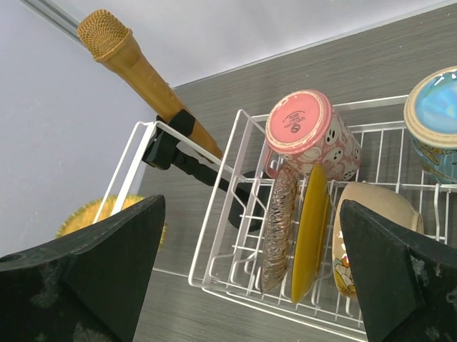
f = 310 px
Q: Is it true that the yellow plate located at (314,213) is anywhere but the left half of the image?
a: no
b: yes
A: b
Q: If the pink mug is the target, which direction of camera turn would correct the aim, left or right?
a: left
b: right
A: b
